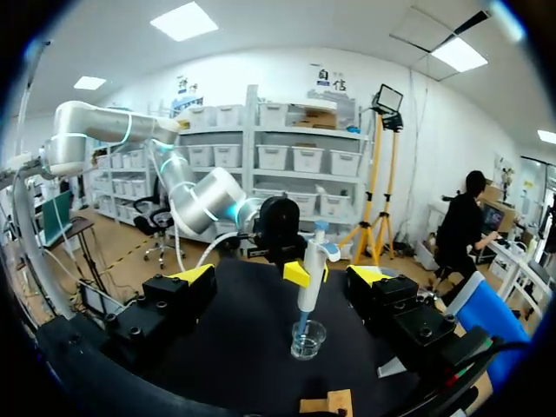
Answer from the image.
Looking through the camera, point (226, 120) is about 1.7 m away.
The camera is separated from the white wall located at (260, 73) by 1.9 m.
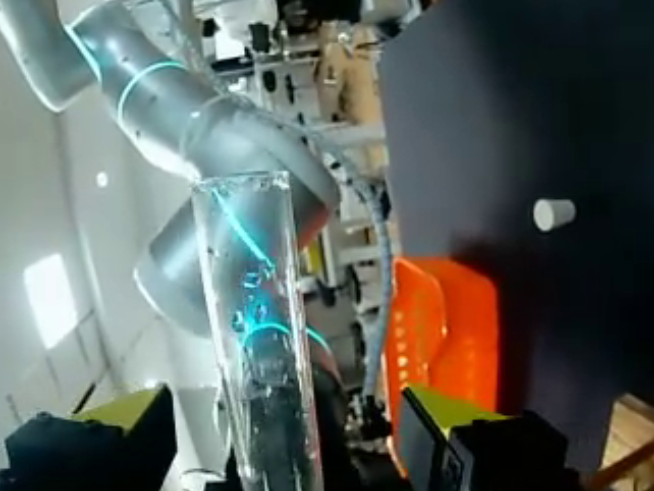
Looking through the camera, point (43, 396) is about 2.3 m away.
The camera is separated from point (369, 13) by 1.8 m.
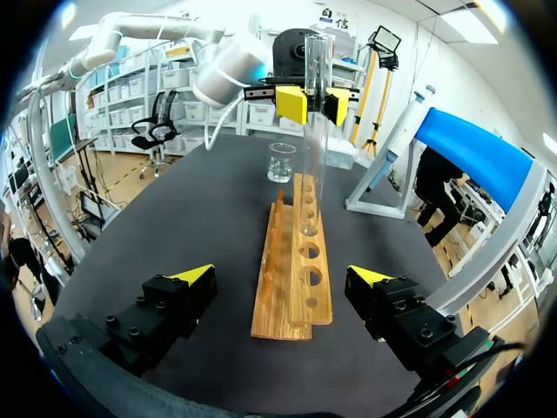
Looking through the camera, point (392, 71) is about 1.3 m away.
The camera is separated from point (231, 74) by 0.3 m.
